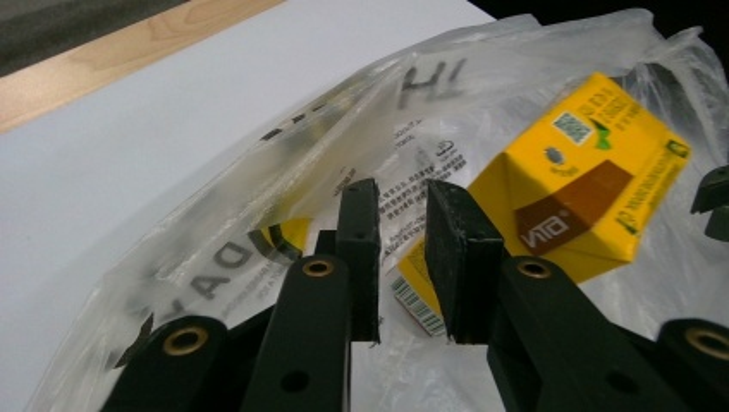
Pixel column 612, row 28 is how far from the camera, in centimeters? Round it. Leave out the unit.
21

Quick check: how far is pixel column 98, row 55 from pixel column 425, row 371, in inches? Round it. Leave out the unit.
11

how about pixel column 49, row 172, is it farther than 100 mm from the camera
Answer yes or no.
yes

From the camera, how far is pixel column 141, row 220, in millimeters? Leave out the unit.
174

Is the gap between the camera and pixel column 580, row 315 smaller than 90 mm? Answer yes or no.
yes

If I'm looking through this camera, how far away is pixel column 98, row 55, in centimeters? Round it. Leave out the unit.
24

